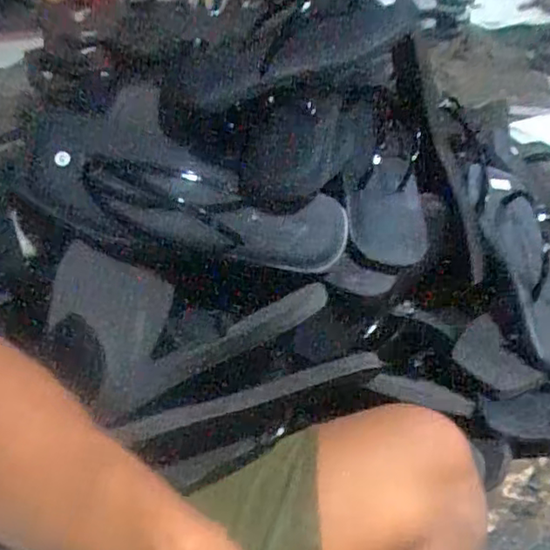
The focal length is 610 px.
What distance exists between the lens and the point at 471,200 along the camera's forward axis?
0.638 m

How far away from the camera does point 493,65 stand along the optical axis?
1.316m

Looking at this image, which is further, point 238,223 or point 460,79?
point 460,79

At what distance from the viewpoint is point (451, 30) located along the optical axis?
4.450ft

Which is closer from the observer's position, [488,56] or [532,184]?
[532,184]

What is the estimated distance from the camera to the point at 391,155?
53.0 cm

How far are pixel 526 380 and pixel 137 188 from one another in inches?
15.41

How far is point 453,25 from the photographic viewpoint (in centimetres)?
135.6

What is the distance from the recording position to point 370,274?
490mm

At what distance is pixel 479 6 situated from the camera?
1647 millimetres

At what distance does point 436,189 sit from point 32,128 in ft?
1.131

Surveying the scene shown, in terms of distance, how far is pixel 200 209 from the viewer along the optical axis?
46.2cm

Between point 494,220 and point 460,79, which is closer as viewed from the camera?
point 494,220

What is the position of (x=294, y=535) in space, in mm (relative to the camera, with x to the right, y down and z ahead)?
(12, 158, 371)

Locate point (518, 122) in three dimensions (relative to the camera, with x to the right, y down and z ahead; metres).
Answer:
(0.440, -0.276, 1.092)

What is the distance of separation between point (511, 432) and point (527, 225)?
20.9 centimetres

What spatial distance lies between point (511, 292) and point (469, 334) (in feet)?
0.190

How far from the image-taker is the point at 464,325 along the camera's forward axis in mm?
582

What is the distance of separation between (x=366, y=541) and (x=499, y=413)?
23.2 cm

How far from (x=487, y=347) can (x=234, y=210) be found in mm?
284

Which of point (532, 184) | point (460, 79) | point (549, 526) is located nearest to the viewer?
point (549, 526)

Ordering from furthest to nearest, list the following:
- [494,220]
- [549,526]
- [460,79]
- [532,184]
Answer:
1. [460,79]
2. [532,184]
3. [494,220]
4. [549,526]

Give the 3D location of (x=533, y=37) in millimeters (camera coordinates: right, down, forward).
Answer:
(681, -626, 1589)
